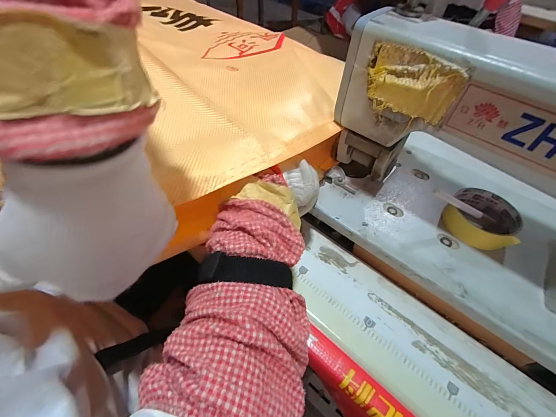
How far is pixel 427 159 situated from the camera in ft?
1.522

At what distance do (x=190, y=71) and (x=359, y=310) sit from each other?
0.363 m

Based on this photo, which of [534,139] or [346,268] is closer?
[534,139]

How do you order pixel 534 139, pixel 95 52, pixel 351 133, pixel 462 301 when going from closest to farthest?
pixel 95 52
pixel 534 139
pixel 462 301
pixel 351 133

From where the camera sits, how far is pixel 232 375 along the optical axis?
149 millimetres

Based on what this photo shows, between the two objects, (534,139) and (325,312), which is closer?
(534,139)

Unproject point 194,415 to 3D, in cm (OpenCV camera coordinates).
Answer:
(-4.3, 10.6, 13.9)

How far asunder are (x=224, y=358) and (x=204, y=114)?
22.0cm

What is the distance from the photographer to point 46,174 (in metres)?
0.101

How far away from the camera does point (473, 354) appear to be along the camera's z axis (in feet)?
1.035

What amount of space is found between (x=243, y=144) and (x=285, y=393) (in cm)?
19.5

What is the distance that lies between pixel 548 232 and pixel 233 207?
423 mm

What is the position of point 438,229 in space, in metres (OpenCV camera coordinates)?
(0.212, 0.027, 0.361)

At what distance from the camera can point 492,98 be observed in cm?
23.5

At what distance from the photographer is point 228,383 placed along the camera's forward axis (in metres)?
0.144

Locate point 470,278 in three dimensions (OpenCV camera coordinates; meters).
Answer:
(0.223, 0.081, 0.317)

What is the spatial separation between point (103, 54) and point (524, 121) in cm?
29.9

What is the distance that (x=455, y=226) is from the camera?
1.145ft

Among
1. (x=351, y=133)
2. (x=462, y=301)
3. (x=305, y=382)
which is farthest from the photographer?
(x=305, y=382)

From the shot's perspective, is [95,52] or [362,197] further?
[362,197]

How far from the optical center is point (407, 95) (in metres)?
0.266

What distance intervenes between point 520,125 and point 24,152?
0.326 meters

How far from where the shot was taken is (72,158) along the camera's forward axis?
9.9 cm
